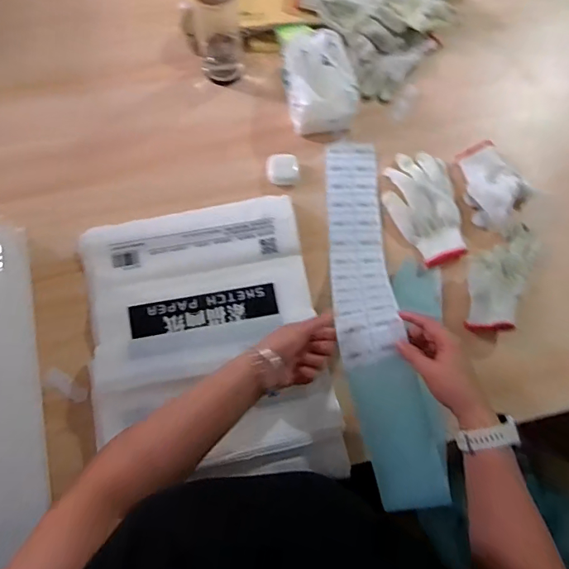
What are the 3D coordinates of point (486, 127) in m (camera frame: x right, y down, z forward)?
(0.344, -0.267, 0.788)

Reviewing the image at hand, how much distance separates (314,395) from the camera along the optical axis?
62.0cm

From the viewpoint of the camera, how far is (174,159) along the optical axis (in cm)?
73.2

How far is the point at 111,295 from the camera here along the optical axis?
0.64 metres

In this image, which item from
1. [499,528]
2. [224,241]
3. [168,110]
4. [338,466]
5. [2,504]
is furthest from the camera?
[168,110]

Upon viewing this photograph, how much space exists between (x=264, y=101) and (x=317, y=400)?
0.50m

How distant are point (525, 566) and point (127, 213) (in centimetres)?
65.0

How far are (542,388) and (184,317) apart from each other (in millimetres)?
492

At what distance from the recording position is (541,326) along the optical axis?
28.05 inches

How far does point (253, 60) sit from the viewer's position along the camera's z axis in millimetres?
789

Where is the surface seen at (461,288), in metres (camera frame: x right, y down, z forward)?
(0.256, 0.005, 0.668)

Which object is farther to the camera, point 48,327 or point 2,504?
point 48,327

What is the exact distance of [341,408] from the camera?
603 mm

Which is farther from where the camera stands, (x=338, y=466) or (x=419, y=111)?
(x=419, y=111)

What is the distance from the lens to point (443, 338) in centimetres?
50.9

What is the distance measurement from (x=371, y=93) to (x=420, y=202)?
0.21m

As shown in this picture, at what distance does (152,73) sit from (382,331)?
57.1cm

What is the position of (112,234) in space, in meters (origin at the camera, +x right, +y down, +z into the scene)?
(-0.249, -0.073, 0.671)

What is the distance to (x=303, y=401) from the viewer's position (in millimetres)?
621

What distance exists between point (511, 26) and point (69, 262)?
2.774ft

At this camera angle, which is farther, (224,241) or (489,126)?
(489,126)

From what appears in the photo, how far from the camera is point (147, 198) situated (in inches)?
28.13

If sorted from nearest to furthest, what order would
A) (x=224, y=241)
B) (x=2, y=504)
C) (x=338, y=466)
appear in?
(x=2, y=504) → (x=338, y=466) → (x=224, y=241)
